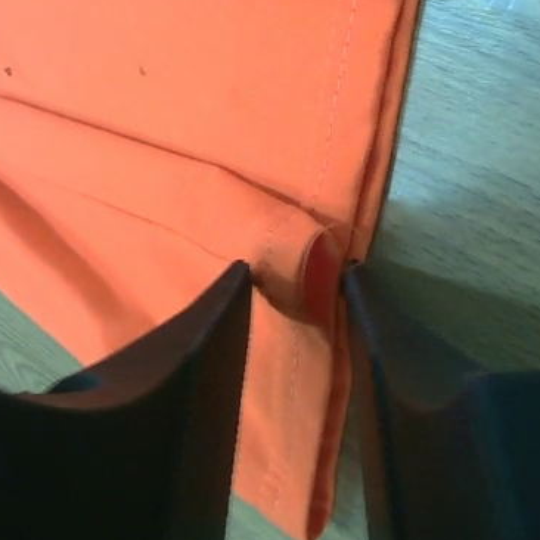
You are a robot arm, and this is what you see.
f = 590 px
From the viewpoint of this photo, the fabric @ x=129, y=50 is 18 centimeters away.
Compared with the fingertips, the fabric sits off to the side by 5 centimeters to the left.
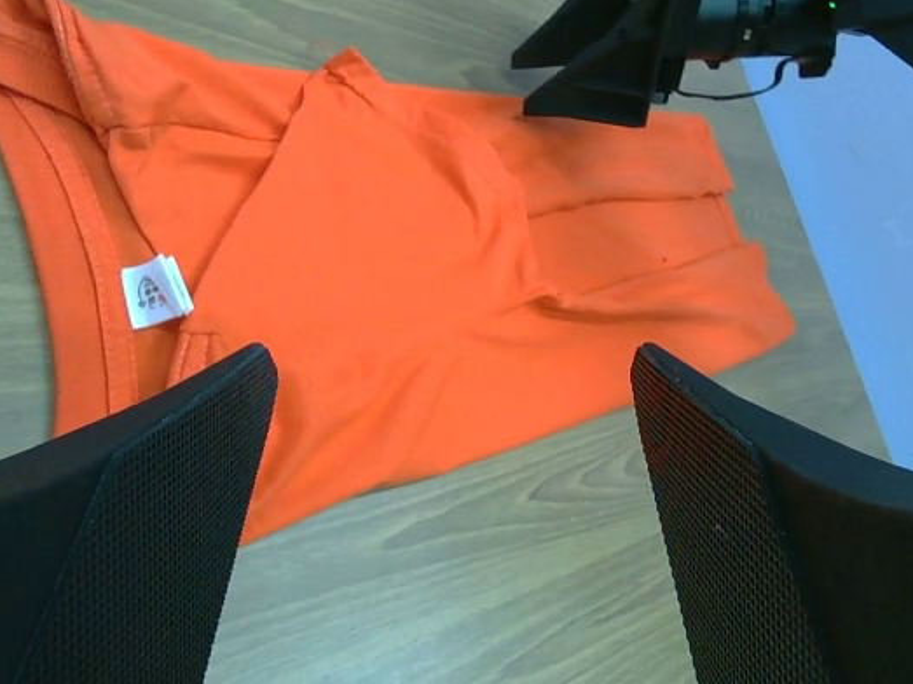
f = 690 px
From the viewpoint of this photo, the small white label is 27 centimeters away.
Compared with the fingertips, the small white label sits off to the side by 12 centimeters to the left.
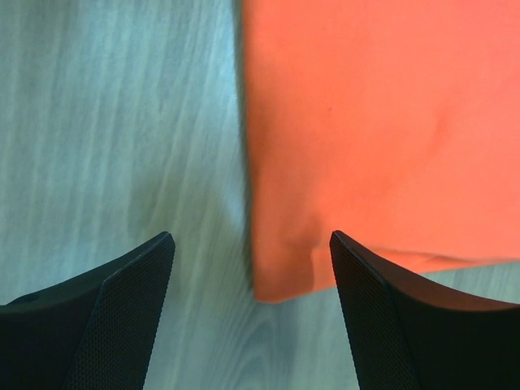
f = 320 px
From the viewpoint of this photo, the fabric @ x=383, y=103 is 18 centimeters away.
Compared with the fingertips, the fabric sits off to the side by 8 centimeters to the right.
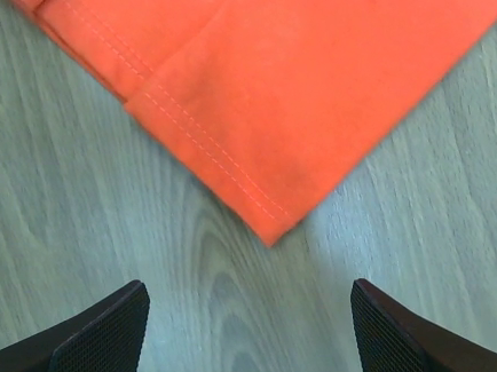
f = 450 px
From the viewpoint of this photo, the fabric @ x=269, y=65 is 20 centimeters away.
